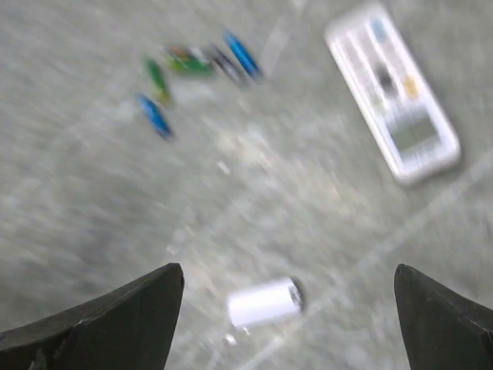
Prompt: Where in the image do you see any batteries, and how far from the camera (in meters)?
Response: (155, 114), 0.336 m

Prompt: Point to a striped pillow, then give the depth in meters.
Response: There isn't a striped pillow in this view.

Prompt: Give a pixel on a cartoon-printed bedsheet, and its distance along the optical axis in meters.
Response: There isn't a cartoon-printed bedsheet in this view.

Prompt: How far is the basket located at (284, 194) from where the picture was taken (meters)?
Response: No basket in view, so I can't say.

